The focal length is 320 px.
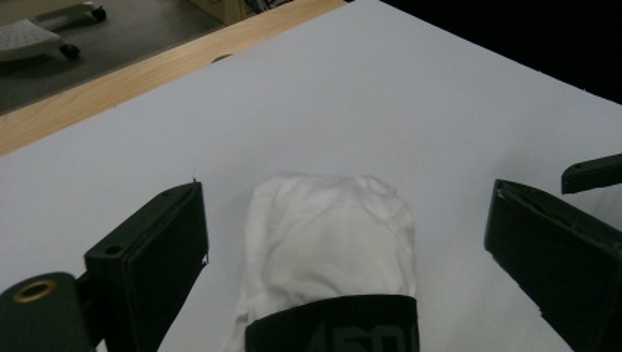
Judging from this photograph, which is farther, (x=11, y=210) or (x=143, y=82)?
(x=143, y=82)

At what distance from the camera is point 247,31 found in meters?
0.461

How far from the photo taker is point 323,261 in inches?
5.80

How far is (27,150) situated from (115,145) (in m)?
0.077

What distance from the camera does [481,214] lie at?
25.6 centimetres

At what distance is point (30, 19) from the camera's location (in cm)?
147.9

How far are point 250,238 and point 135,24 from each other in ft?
6.158

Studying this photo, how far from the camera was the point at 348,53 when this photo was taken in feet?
1.297

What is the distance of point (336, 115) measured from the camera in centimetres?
32.6

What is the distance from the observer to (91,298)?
6.0 centimetres

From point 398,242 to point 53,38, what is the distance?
5.834ft

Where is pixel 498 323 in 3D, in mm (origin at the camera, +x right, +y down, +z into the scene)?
(121, 96, 205)

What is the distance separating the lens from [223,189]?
266mm

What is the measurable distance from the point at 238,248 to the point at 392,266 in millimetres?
129

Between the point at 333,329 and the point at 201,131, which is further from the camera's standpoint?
the point at 201,131

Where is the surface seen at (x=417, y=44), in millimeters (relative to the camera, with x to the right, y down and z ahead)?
(137, -170, 411)

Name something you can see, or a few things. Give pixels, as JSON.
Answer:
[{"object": "black band", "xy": [330, 326]}]
